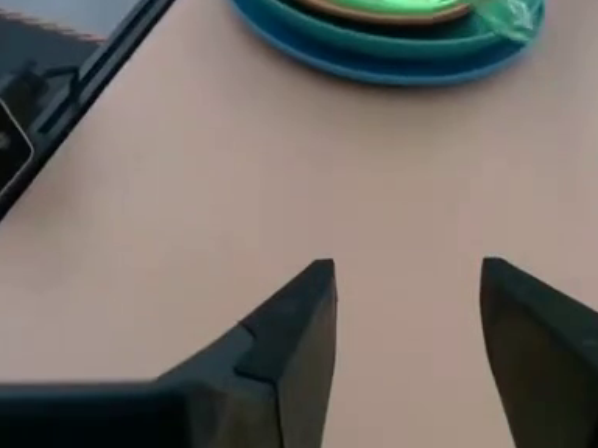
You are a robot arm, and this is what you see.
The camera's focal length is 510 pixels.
Question: What lateral and vertical jog brings the TCP onto the line toward the blue plate at pixel (360, 67)? Measure in centimeters. Reply in plain English.
Answer: To face the blue plate at pixel (360, 67) head-on, the hand should translate 0.8 cm to the left and 2.6 cm up.

Question: Looking down the gripper's axis, how far ahead of the tips is the blue plate at pixel (360, 67)? Measure in centimeters. Reply in plain English.
Answer: Along where the gripper points, the separation between its tips and the blue plate at pixel (360, 67) is 25.2 cm.

